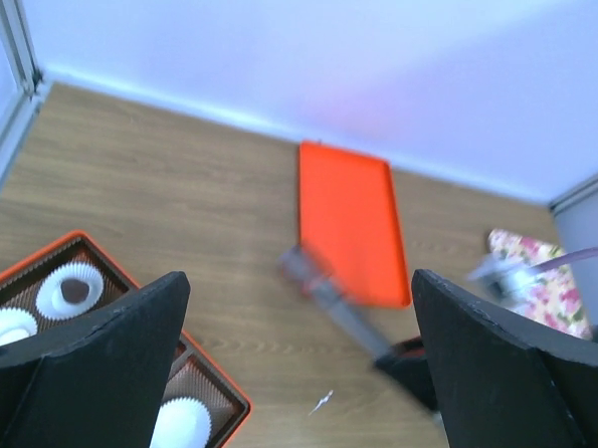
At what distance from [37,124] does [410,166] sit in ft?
2.26

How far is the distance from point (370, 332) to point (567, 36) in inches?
21.99

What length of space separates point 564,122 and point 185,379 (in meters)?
0.82

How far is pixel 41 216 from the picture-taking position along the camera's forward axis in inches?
21.31

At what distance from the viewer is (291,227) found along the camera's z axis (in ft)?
2.22

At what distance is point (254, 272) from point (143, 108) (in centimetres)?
35.0

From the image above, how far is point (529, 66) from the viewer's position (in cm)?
65.2

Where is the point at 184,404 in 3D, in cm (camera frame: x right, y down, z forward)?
(-13.6, 21.5, 46.2)

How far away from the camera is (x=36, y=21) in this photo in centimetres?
58.5

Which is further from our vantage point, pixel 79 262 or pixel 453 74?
pixel 453 74

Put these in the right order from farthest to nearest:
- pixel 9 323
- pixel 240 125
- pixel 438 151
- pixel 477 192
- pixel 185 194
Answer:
pixel 477 192 > pixel 438 151 > pixel 240 125 > pixel 185 194 > pixel 9 323

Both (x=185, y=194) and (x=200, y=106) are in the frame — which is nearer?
(x=185, y=194)

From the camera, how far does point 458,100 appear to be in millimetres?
715

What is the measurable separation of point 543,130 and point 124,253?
804mm

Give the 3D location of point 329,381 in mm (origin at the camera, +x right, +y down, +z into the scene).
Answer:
(44, 231, 570)

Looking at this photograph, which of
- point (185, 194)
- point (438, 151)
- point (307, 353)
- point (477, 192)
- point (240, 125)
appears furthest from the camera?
point (477, 192)

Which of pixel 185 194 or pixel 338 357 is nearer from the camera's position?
pixel 338 357

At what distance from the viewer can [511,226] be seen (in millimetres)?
882

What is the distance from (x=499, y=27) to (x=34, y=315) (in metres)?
0.75

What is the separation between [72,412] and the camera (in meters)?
0.07

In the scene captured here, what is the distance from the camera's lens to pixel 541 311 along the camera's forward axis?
0.78 metres

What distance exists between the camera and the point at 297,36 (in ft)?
1.99

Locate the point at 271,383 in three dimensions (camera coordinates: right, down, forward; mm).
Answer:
(-38, 222, 541)
